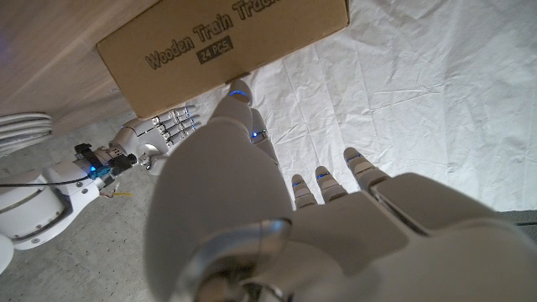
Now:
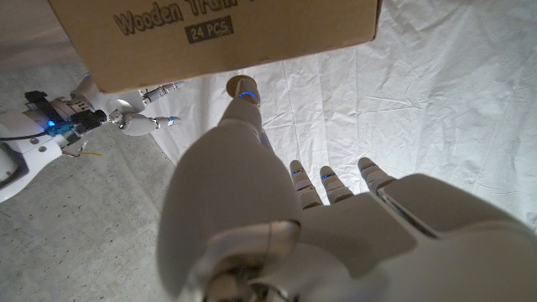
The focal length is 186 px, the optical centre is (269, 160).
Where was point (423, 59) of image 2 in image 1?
[428, 44]
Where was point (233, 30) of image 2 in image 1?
[233, 45]
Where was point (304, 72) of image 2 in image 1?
[311, 83]
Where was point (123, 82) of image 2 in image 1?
[155, 106]
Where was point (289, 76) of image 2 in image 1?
[296, 90]
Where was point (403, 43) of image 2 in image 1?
[404, 34]
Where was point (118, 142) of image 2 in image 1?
[151, 178]
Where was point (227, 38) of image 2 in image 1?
[229, 53]
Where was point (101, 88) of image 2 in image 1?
[139, 114]
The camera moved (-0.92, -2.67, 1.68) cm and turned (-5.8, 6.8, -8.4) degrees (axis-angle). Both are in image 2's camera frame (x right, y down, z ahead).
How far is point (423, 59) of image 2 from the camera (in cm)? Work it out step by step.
Match in image 1: (428, 44)
Lens distortion: small, but non-square pixels can throw off triangulation
Depth by eye ≈ 54.8 cm
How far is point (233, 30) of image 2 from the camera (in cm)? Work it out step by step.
Match in image 1: (233, 45)
Lens distortion: small, but non-square pixels can throw off triangulation
Depth by eye ≈ 11.7 cm
